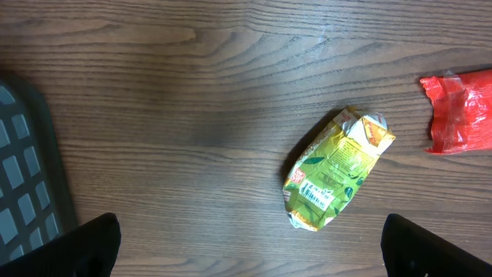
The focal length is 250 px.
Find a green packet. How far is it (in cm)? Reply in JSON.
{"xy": [334, 165], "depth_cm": 24.5}
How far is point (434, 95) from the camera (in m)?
0.26
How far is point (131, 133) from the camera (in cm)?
28.1
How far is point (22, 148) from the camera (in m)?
0.23
